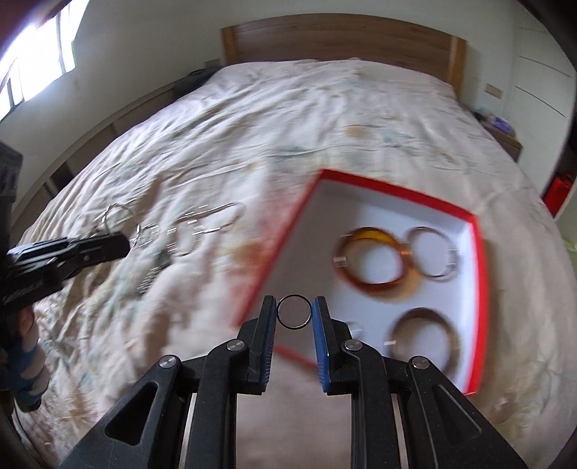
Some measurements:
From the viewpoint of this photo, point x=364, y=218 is 25.3 cm away.
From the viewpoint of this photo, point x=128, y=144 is 58.3 cm away.
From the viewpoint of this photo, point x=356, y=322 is 18.5 cm away.
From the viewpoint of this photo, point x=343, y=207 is 26.4 cm away.
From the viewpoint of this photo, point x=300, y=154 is 36.5 cm away.
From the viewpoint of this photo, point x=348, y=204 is 26.6 cm away.
